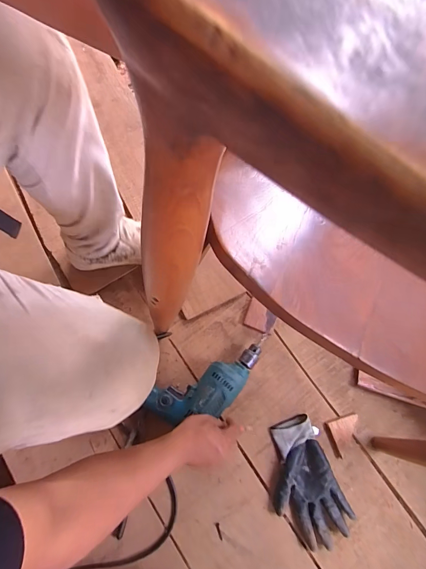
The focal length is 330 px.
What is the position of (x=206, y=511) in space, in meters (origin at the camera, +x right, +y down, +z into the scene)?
(-0.015, 0.427, 0.623)

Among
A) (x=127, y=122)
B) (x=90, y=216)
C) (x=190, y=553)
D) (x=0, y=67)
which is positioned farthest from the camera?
(x=127, y=122)

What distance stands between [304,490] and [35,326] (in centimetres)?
59.5

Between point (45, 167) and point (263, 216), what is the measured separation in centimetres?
27.0

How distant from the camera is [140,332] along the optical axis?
1.158 feet

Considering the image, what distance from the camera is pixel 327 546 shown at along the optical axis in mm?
631

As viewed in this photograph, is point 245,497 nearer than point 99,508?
No

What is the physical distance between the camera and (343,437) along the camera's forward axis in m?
0.68

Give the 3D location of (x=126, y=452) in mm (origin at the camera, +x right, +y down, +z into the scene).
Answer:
(-123, 235, 449)

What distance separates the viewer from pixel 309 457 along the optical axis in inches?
26.07

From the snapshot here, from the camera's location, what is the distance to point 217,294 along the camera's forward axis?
0.71m

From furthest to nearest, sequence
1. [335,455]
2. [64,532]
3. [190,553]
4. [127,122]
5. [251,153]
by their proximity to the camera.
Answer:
[127,122], [335,455], [190,553], [64,532], [251,153]

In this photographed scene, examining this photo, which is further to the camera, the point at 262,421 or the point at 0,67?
the point at 262,421

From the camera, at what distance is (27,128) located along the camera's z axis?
1.033ft

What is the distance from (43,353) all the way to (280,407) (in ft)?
1.73

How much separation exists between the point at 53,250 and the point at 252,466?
0.61 metres

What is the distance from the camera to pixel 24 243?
682 millimetres

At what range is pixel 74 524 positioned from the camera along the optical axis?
325 millimetres

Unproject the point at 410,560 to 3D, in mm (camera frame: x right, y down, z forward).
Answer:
(363, 512, 662)

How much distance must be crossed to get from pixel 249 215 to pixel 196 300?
0.43 m

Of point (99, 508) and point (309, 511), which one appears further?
point (309, 511)

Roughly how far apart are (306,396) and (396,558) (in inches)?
12.62

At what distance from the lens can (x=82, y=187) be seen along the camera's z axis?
1.481ft
